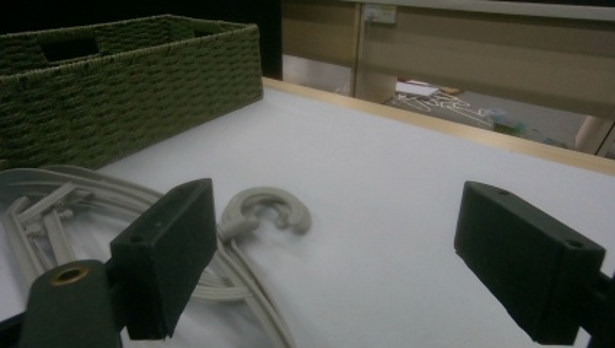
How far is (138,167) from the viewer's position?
371mm

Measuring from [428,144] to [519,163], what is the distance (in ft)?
0.343

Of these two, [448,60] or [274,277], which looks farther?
[448,60]

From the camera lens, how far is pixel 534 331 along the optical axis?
0.073 m

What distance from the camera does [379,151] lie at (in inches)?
15.66

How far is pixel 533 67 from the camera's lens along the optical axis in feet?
4.358

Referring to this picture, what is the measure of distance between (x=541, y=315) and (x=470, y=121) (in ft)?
6.982

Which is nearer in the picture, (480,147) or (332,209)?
(332,209)

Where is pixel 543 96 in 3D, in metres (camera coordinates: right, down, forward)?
(1.029, -0.342, 1.354)

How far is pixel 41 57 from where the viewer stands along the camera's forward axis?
503 mm

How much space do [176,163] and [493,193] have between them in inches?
14.10

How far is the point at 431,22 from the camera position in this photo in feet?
4.862

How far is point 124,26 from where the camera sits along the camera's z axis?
0.568 metres

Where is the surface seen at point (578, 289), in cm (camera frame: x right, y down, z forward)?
(5.9, 2.5, 6.7)

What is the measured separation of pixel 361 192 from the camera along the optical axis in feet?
1.076

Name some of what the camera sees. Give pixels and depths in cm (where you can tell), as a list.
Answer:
- hangers (44, 196)
- basket (131, 80): 37.5 cm

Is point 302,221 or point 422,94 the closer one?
point 302,221

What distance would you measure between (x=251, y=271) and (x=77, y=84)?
282 millimetres
